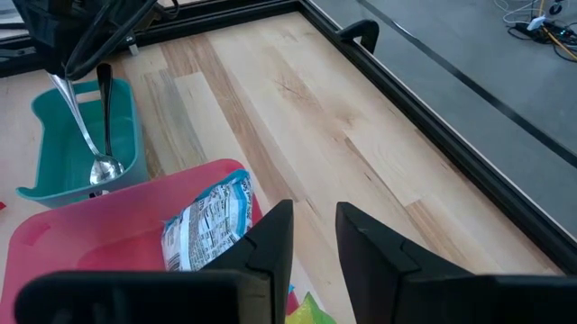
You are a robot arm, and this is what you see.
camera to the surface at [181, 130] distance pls 38.1 cm
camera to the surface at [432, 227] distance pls 31.1 cm
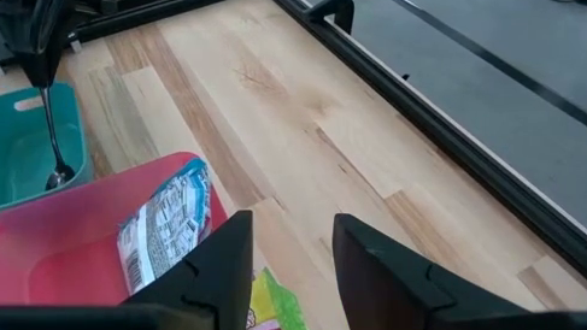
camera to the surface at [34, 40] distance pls 30.9 cm
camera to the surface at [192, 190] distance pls 29.0 cm
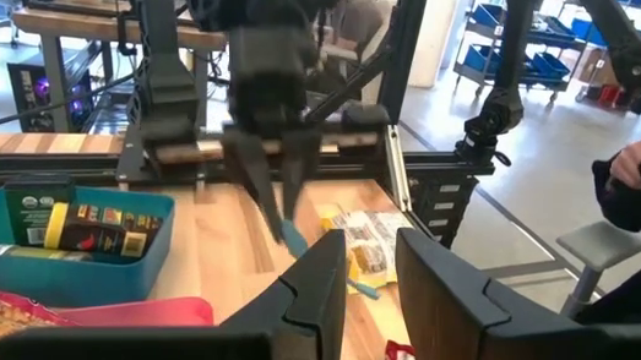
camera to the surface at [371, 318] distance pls 43.9 cm
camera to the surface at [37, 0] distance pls 166.9 cm
